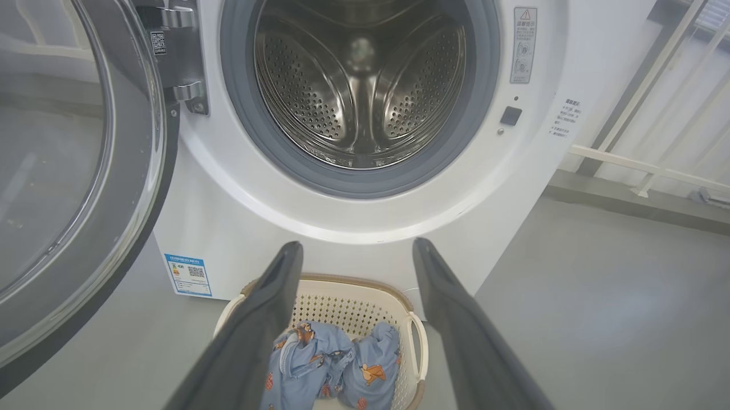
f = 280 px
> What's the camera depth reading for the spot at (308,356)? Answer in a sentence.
I'd estimate 38.5cm.
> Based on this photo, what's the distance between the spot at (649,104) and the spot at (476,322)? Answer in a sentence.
They're about 152.1cm apart.
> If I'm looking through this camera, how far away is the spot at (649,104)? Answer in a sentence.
It's roughly 104.6cm from the lens.
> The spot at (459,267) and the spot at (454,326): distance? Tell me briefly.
About 44.0cm, straight-line.
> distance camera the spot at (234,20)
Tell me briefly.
Looks like 28.1cm.
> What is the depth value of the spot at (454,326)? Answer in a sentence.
I'd say 7.3cm.
